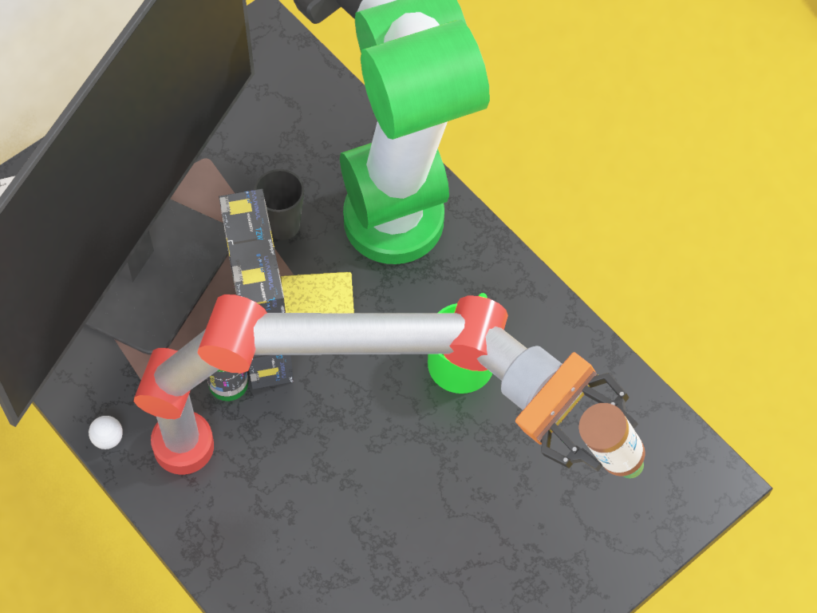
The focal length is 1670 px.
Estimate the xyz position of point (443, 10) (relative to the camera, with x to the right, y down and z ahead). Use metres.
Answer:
(0.042, -0.360, 2.030)

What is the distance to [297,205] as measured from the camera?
222.2cm

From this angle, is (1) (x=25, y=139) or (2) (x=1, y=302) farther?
(1) (x=25, y=139)

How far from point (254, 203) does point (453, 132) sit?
4.843ft

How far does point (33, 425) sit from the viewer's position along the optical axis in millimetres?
3158

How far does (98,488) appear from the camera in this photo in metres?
3.101

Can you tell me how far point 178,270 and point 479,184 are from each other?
1261mm

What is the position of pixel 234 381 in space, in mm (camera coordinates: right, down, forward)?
(-223, 97, 2142)

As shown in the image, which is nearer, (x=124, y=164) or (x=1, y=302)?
(x=1, y=302)

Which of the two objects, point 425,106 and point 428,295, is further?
point 428,295

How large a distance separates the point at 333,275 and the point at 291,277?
0.187 feet

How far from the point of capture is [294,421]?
85.53 inches

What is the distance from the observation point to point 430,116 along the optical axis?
1.848 m

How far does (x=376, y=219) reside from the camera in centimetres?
218.1

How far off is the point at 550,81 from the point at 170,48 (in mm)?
1645

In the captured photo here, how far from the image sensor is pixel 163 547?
6.858ft

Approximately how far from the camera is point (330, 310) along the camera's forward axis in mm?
2221
